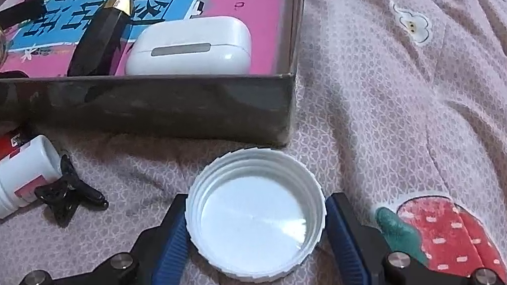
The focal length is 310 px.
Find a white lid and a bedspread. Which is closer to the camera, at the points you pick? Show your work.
White lid: at (256, 210), depth: about 11.0 cm
Bedspread: at (431, 88), depth: about 15.6 cm
Comparison: 11.0 < 15.6
Closer to the camera: white lid
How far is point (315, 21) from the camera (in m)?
0.169
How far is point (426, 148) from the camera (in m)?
0.126
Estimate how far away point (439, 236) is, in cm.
10.3
